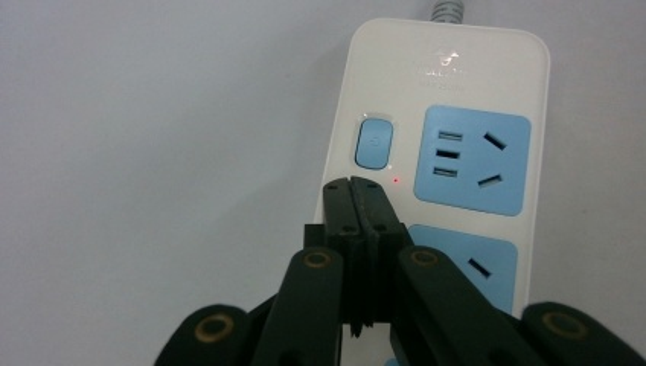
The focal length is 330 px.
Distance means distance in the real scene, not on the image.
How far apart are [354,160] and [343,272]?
57mm

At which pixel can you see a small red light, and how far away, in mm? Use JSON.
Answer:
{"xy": [396, 180], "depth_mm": 113}

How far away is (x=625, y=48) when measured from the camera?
14.0 centimetres

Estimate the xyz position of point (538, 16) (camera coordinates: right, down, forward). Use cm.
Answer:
(9.9, -7.6, 14.9)

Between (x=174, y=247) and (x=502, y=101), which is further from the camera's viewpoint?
(x=174, y=247)

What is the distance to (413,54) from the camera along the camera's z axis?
0.12 meters

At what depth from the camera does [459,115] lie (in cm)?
11.4

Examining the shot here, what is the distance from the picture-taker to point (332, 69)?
0.16 m

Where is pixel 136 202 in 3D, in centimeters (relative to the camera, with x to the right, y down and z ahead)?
(-8.8, 0.9, 15.6)

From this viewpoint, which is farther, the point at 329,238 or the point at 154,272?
the point at 154,272

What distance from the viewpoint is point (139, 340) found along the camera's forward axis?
5.62 inches

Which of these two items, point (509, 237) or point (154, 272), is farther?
point (154, 272)

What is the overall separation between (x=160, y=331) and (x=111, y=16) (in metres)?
0.17

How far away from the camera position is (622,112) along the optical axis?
0.442 ft

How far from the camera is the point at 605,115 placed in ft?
0.45

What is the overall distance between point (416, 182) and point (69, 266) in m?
0.16

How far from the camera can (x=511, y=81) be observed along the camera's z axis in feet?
0.37

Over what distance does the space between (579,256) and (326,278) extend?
0.382 ft
